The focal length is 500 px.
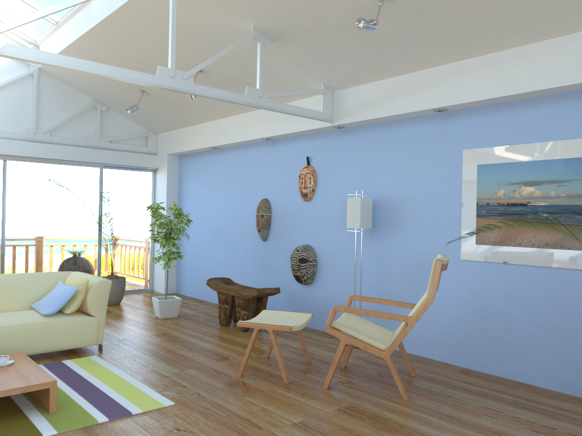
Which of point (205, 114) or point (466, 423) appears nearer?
point (466, 423)

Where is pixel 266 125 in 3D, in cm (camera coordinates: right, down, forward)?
(-30, -111, 604)

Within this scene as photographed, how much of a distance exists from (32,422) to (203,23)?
3576 mm

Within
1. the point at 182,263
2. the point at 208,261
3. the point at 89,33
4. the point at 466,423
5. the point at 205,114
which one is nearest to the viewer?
the point at 466,423

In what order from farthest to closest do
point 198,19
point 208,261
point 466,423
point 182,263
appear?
point 182,263 > point 208,261 > point 198,19 > point 466,423

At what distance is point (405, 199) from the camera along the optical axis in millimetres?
4747

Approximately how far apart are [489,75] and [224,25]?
7.77ft

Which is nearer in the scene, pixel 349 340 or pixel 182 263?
pixel 349 340

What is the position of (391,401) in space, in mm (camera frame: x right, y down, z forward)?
(684, 1251, 3439)

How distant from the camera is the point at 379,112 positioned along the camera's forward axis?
474 centimetres

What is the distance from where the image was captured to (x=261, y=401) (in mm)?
3387

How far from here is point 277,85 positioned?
5430 millimetres

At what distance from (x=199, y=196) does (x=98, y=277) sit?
308 centimetres

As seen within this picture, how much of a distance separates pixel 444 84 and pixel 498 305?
1867mm

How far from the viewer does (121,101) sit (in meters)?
7.25

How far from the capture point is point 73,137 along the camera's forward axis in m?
7.36

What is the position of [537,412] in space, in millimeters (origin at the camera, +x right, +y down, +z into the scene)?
(1607, 1270, 3287)

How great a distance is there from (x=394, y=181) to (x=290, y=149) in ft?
5.24

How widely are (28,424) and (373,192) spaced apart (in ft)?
11.4

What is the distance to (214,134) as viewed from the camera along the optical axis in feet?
22.6

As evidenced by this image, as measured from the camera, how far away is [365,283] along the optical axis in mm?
5102

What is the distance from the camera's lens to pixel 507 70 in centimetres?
382

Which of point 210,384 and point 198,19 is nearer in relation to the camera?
point 210,384
